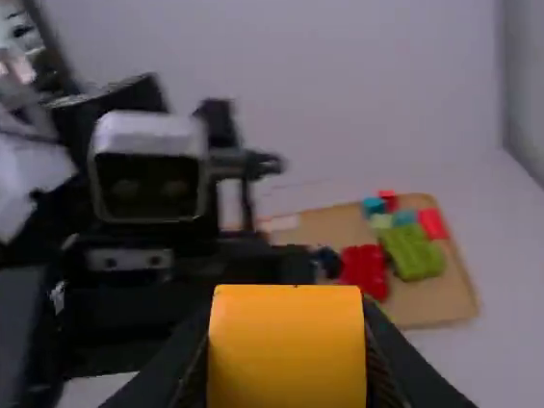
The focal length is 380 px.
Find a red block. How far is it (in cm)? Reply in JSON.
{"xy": [364, 272], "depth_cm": 48.1}
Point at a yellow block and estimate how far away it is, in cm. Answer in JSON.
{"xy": [287, 346], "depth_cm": 7.5}
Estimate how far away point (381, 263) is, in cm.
48.8
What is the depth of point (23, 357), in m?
0.129
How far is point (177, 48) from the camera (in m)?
0.703
